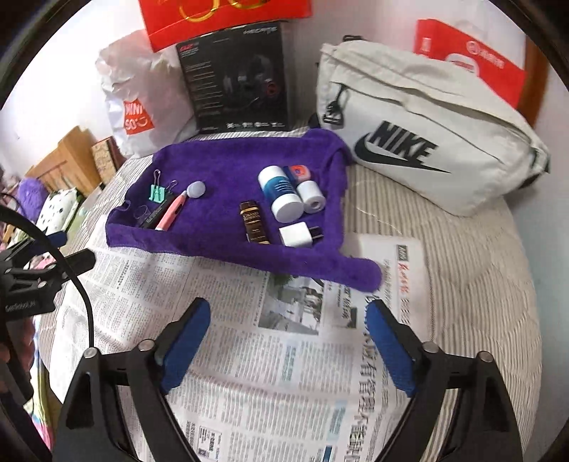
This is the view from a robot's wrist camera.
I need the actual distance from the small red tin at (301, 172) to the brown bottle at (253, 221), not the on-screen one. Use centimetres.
10 cm
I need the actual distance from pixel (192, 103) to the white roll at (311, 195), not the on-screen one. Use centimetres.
35 cm
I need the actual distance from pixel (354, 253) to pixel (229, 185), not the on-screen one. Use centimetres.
21 cm
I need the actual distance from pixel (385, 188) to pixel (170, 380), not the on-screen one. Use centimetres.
33 cm
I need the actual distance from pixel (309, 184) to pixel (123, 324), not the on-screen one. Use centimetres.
30 cm
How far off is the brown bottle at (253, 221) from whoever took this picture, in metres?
0.26 m
